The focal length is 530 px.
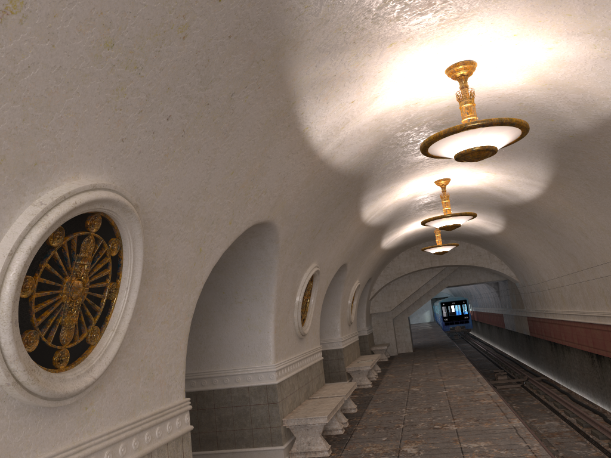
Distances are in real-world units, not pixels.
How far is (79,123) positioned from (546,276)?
1413 cm

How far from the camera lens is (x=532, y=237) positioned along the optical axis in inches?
506

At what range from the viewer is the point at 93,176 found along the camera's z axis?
112 inches

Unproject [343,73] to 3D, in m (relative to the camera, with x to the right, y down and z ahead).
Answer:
(0.33, -1.32, 4.48)

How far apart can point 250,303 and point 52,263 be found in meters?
3.93

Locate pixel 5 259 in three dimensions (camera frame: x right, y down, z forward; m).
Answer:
(-1.33, 0.13, 2.35)

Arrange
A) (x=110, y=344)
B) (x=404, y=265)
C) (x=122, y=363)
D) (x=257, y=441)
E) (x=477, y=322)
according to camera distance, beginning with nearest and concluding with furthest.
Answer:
(x=110, y=344) < (x=122, y=363) < (x=257, y=441) < (x=404, y=265) < (x=477, y=322)

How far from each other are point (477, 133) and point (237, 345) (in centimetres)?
423

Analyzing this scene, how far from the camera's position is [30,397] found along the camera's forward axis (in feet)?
8.47

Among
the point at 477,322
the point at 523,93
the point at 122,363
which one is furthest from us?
the point at 477,322

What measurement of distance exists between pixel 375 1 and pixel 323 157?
90.8 inches

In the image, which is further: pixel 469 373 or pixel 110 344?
pixel 469 373

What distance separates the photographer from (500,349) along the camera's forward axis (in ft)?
91.5

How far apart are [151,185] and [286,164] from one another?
2.03 metres

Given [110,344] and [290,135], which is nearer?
[110,344]

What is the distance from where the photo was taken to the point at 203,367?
7.22m

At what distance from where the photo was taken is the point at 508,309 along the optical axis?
22.6 meters

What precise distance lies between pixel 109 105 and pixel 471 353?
2929 cm

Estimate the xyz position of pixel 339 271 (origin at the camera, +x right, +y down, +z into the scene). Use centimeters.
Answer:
(78, 98, 1220)

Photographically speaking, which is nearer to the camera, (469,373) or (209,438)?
(209,438)

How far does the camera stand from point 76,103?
2.51 metres

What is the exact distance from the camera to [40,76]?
2.26 m

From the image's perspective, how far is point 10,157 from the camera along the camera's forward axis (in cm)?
230
